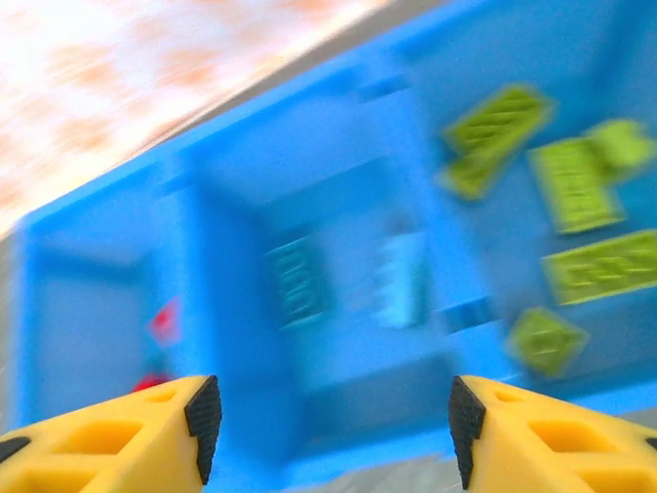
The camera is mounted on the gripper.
Which way sideways should the lime green brick seen at (546, 343) move so that it sits halfway across the photo horizontally? Left
To close up the space between the gripper and the lime green lego seen at (614, 266), which way should the gripper move sideways? Right
Would a 30 cm advance of the gripper leave its fingertips short of the spot where they're even with the lime green lego seen at (614, 266)? Return a boolean. False
To be placed on the lime green brick seen at (546, 343), does the lime green lego seen at (614, 266) have to go down or up in the frame? Down
